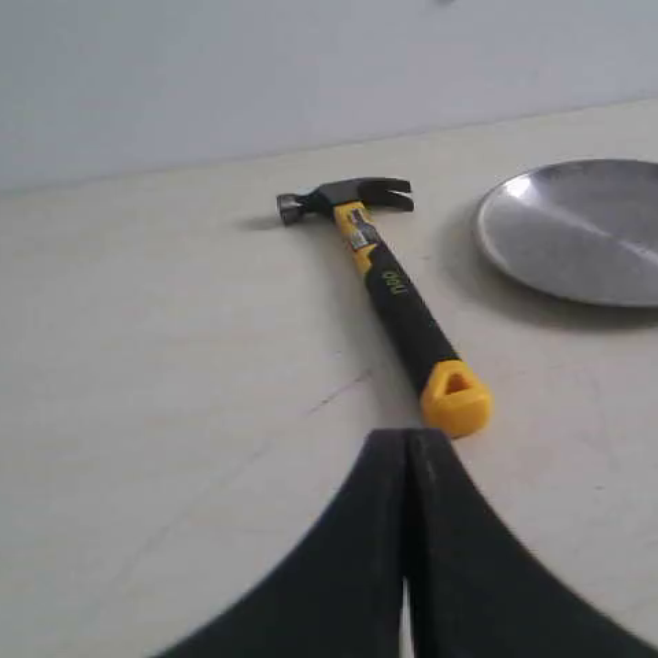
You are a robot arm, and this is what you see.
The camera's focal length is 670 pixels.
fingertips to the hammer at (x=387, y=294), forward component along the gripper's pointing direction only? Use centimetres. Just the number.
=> 29
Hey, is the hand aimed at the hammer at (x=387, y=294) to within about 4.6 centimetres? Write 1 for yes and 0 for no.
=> 0
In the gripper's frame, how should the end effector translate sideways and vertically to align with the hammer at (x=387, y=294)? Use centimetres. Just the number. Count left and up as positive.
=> [1, -7]
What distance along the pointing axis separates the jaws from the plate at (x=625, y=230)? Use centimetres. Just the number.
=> 38
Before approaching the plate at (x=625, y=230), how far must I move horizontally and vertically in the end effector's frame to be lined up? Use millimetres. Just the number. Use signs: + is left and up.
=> [-160, -56]
